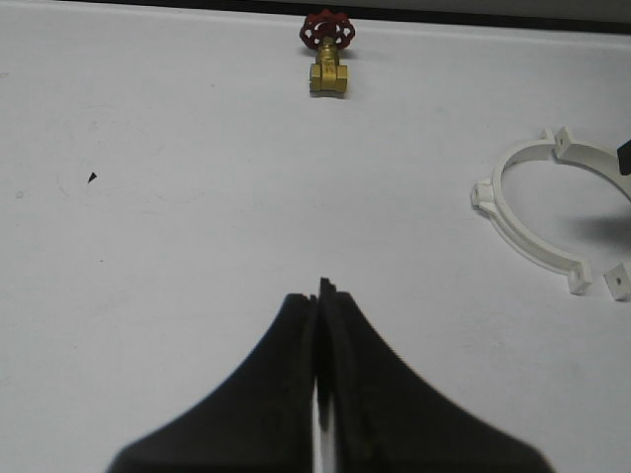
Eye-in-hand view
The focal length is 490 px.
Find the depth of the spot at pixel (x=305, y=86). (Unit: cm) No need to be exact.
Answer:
Roughly 45 centimetres.
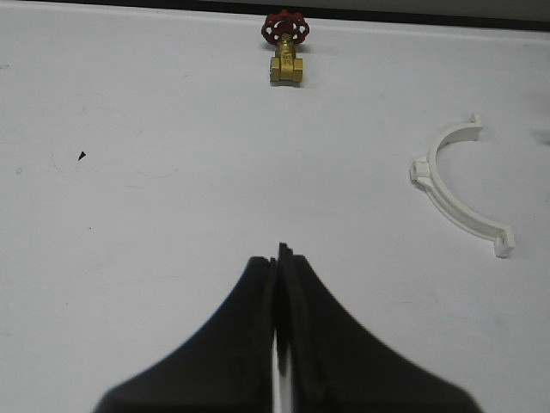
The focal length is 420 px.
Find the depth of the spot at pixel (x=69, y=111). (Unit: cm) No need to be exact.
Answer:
Roughly 41 centimetres.
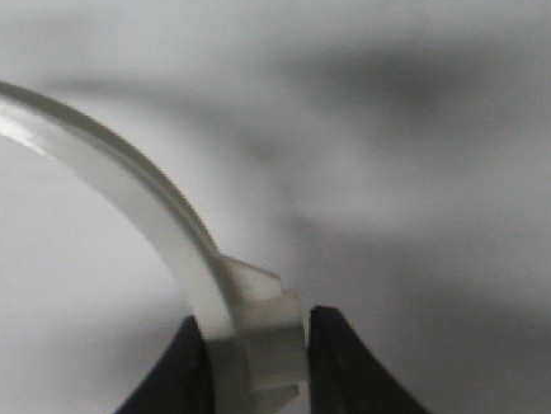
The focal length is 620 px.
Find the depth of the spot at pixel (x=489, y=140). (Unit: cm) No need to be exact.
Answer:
Roughly 17 centimetres.
